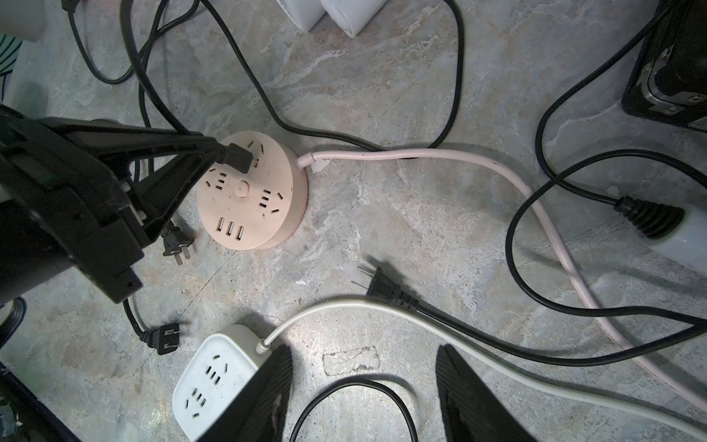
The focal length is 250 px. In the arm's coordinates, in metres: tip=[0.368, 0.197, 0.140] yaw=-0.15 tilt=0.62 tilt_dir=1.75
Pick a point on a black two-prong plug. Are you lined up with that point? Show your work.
Black two-prong plug: at (160, 338)
Going straight down, the gripper lands at: (392, 300)
Offset right in the picture: about -0.245 m
Offset up in the picture: about -0.049 m
Picture right, in the arm's axes = (cos(yaw), sin(yaw)) = (cos(-0.15), sin(-0.15)) = (0.989, -0.149)
Picture up, in the arm's axes = (-sin(yaw), cos(yaw)) = (0.149, 0.989)
Move = offset right * picture right + offset up * picture up = -0.245 * (0.989, -0.149) + (-0.049) * (0.149, 0.989) = (-0.250, -0.012) m
New position = tip + move = (0.368, 0.197) + (-0.250, -0.012) = (0.118, 0.185) m
Length of the move = sqrt((-0.250)^2 + (-0.012)^2) = 0.250 m
Lined up (within 0.02 m)? 0.250 >= 0.02, so no
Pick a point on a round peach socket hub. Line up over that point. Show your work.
Round peach socket hub: at (251, 207)
Going straight down, the gripper lands at: (392, 300)
Offset right in the picture: about -0.131 m
Offset up in the picture: about 0.075 m
Picture right, in the arm's axes = (cos(yaw), sin(yaw)) = (cos(-0.15), sin(-0.15)) = (0.989, -0.149)
Picture up, in the arm's axes = (-sin(yaw), cos(yaw)) = (0.149, 0.989)
Move = offset right * picture right + offset up * picture up = -0.131 * (0.989, -0.149) + 0.075 * (0.149, 0.989) = (-0.118, 0.094) m
New position = tip + move = (0.368, 0.197) + (-0.118, 0.094) = (0.250, 0.291) m
Length of the move = sqrt((-0.118)^2 + 0.094^2) = 0.151 m
Lined up before the move (within 0.02 m)? 0.151 >= 0.02, so no
